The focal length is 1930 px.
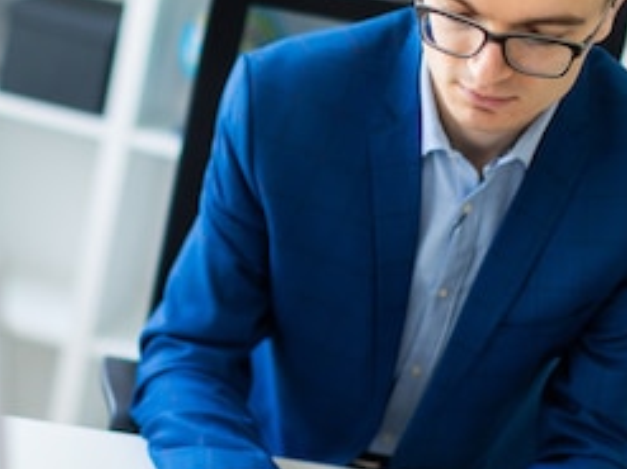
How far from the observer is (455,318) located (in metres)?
1.83

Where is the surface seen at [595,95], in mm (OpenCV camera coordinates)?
(265, -131, 1845)

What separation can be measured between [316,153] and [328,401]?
10.1 inches

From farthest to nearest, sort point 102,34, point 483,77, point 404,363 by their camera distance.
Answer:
point 102,34, point 404,363, point 483,77

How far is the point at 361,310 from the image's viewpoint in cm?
181

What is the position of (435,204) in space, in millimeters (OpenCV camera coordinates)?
(113, -28, 1801)

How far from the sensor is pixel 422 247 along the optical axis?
71.4 inches

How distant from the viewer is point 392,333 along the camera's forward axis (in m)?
1.83

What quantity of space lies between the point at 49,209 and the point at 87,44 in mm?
469

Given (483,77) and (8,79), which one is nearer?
(483,77)

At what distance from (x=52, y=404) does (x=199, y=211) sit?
1.65 metres

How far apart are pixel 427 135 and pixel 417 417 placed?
272mm

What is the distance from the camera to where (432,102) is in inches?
70.2

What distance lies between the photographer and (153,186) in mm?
3446

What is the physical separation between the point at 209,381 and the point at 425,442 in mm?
254

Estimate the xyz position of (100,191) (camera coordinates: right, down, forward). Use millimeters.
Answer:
(-362, -74, 3259)

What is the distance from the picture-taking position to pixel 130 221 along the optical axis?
3366mm

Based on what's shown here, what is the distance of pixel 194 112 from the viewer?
6.81 feet

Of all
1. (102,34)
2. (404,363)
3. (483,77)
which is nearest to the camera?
(483,77)

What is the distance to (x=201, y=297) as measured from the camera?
1.78 meters

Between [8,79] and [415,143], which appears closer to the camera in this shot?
[415,143]

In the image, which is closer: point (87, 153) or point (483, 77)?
point (483, 77)

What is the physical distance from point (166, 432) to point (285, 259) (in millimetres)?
249
